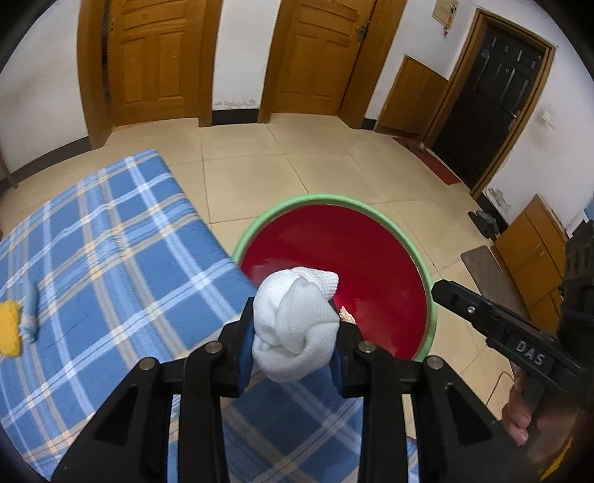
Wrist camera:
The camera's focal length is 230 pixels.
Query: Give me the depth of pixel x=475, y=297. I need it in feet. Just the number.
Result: 0.4
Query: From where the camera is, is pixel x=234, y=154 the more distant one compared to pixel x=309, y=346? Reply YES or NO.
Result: YES
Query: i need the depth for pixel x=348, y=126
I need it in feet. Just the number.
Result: 6.3
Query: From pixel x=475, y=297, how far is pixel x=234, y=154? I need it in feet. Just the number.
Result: 4.5
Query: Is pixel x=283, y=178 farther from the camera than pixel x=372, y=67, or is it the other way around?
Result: pixel x=372, y=67
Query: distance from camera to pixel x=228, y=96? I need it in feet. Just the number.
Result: 4.3
